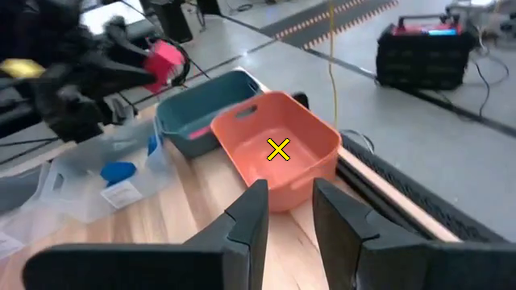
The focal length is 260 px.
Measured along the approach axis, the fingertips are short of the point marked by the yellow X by 35.3 centimetres.
